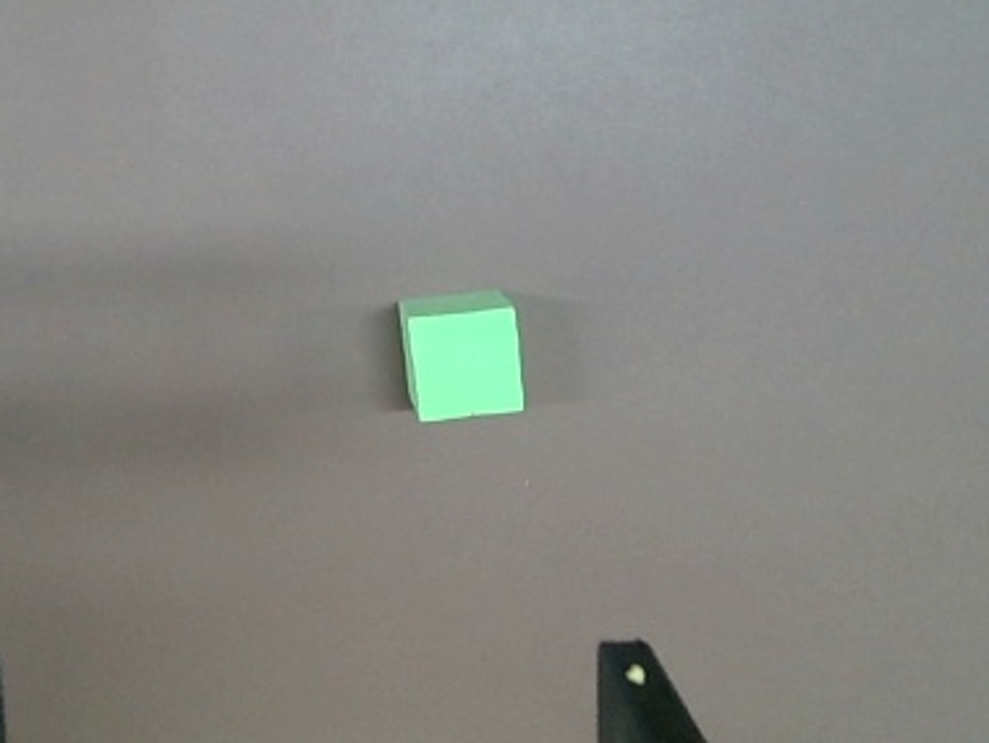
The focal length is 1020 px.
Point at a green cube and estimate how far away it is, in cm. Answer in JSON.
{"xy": [459, 336], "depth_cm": 55.7}
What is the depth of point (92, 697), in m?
0.652
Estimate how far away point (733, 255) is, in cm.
60.9
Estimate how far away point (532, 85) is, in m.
0.590
